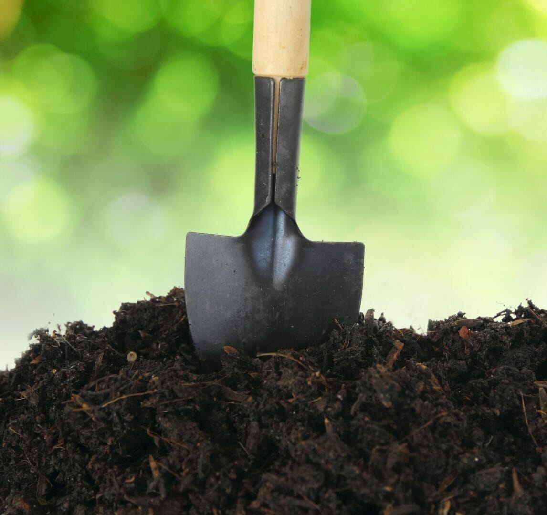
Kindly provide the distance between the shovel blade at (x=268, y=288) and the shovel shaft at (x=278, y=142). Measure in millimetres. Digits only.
68
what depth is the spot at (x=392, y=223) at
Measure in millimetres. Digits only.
530
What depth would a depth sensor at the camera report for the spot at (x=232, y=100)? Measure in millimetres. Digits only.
511
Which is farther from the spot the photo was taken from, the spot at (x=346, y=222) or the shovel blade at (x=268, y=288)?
spot at (x=346, y=222)
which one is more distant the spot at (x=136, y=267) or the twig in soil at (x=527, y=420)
spot at (x=136, y=267)
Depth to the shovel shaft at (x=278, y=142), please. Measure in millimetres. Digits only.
377
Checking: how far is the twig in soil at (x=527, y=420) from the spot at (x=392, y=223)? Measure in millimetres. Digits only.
214
